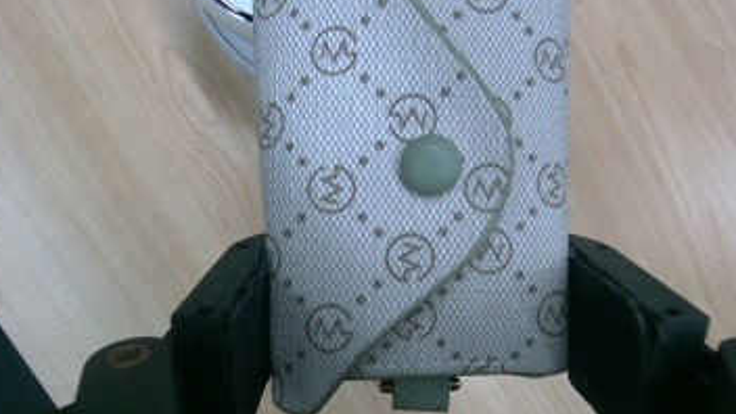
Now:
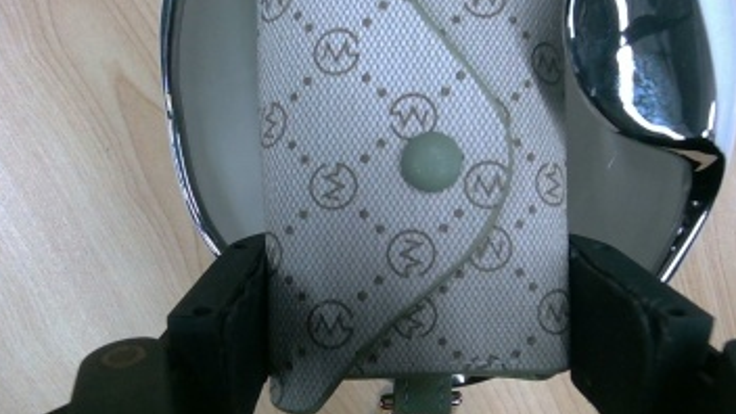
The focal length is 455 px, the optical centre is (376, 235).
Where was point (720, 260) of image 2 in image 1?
[609, 69]
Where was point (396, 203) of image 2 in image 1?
moved
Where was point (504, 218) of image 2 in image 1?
moved
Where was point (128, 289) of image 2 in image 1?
[110, 119]
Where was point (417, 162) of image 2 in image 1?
moved
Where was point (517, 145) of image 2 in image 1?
moved
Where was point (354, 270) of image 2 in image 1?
moved
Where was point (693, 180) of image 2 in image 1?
moved
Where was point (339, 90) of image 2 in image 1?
moved
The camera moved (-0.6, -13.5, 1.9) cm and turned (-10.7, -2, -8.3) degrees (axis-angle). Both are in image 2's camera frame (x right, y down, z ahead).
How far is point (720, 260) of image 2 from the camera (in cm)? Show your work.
In image 1: (609, 69)
Lens distortion: small
Without the rotation = (609, 69) rotated by (10.7, 2, 8.3) degrees = (681, 2)
Parallax in y = 2 - 260 = -258 px
Pixels from centre = 2 - 235 = -233 px
Depth = (focal length · move down - pixels from centre · move ahead) / parallax = (455 · (-13.5) - (-233) · 1.9) / (-258) = (-6142.5 - (-442.7)) / (-258) = -5699.8 / (-258) = 22.1 cm
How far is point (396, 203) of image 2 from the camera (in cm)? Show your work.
In image 1: it moved, so can't triangulate
Estimated depth ≈ 7.1 cm
